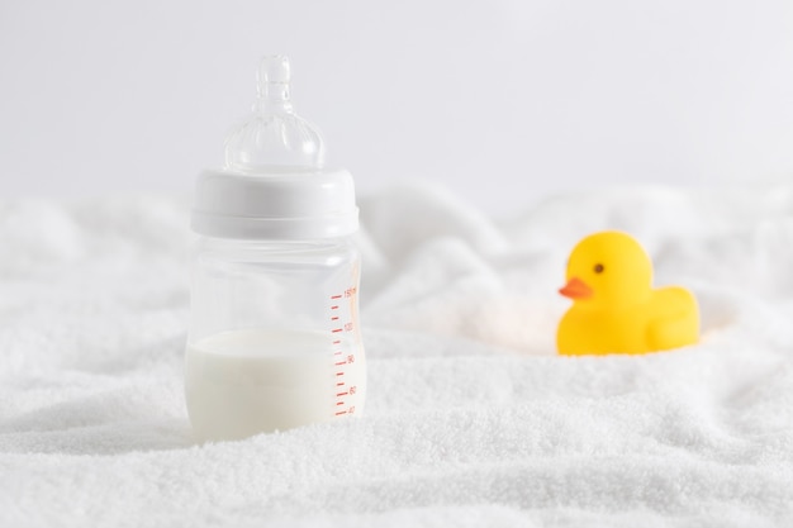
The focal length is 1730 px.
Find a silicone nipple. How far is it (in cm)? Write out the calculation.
Pixel: (274, 129)
Edge pixels: (272, 171), (275, 56)
Apparent size = sqrt((275 - 272)^2 + (171 - 56)^2) = 115 px
Actual size ≈ 4.5 cm
Distance from the camera = focal length * actual size / apparent size = 1730 * 4.5 / 115 = 67.7 cm
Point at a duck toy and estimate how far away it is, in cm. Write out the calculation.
Pixel: (621, 301)
Edge pixels: (566, 271), (696, 342)
Apparent size = sqrt((696 - 566)^2 + (342 - 271)^2) = 148 px
Actual size ≈ 6.9 cm
Distance from the camera = focal length * actual size / apparent size = 1730 * 6.9 / 148 = 80.7 cm
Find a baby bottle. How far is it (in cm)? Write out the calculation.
Pixel: (272, 277)
Edge pixels: (269, 429), (280, 57)
Apparent size = sqrt((280 - 269)^2 + (429 - 57)^2) = 372 px
Actual size ≈ 14.0 cm
Distance from the camera = focal length * actual size / apparent size = 1730 * 14.0 / 372 = 65.1 cm
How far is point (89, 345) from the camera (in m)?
0.849
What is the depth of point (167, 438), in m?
0.669
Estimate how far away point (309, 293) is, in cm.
68.1
